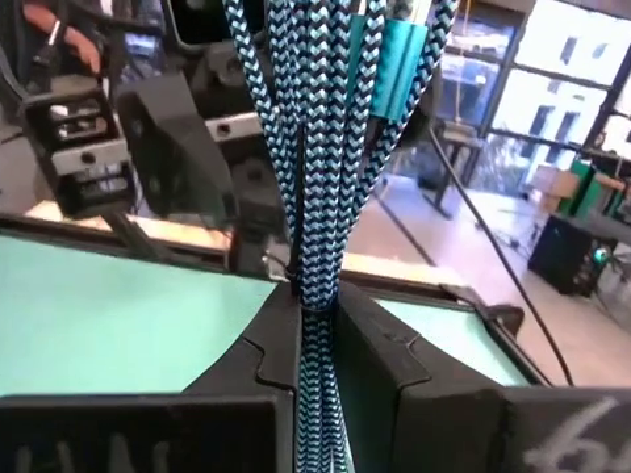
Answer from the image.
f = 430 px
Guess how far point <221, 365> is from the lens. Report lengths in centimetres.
Point <221, 365> sits about 6.4cm away.
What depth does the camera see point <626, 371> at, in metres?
Point <626, 371> sits about 2.310m away.
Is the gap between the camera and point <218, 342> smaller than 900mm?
yes
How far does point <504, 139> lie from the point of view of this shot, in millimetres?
Maybe 4528mm.
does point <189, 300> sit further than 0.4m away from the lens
yes
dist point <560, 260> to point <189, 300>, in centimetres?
About 327.4cm.
